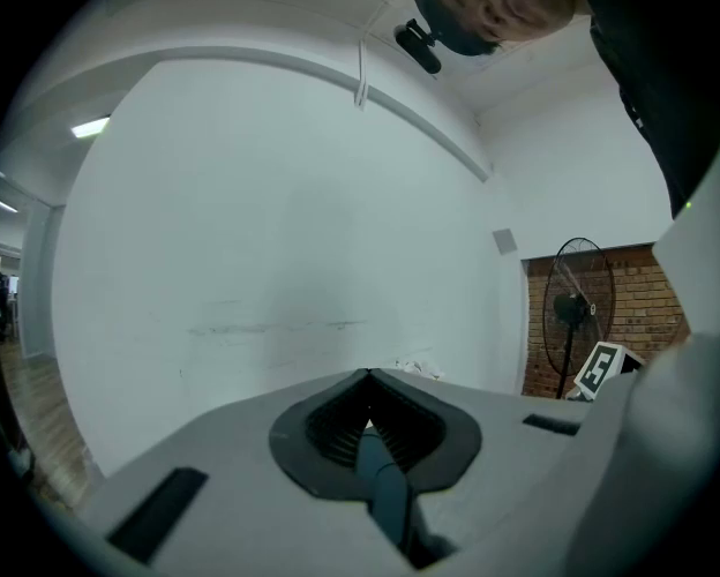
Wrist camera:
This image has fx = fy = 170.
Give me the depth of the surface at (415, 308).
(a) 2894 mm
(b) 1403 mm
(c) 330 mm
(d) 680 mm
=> d
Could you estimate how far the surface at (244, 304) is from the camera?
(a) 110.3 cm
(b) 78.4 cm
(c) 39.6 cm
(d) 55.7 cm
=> c
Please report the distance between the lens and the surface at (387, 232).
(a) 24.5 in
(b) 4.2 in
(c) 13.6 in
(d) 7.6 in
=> a
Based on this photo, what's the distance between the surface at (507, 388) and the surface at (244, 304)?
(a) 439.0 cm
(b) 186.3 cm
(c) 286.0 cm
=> b
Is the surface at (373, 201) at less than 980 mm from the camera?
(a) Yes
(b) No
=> a
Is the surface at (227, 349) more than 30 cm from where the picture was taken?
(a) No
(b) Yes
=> b
